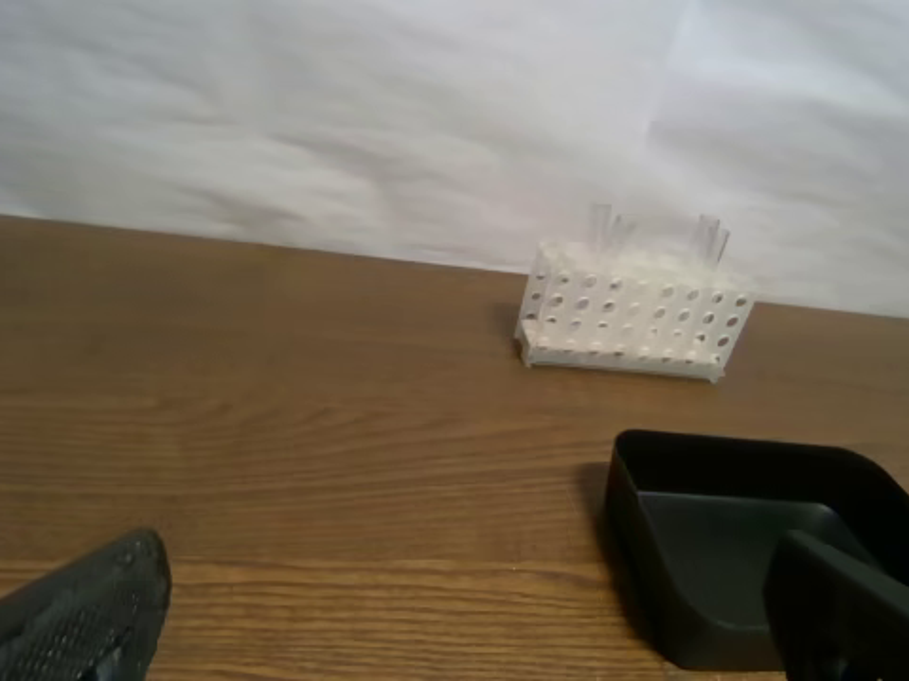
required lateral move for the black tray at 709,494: Right.
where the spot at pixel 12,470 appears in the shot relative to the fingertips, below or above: Above.
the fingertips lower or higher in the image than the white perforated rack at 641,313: Lower.
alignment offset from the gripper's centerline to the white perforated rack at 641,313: Right 119 mm, down 125 mm.
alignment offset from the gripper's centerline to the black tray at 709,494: Right 148 mm, down 199 mm.
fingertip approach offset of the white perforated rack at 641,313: 388 mm.
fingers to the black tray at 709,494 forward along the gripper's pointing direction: 259 mm.
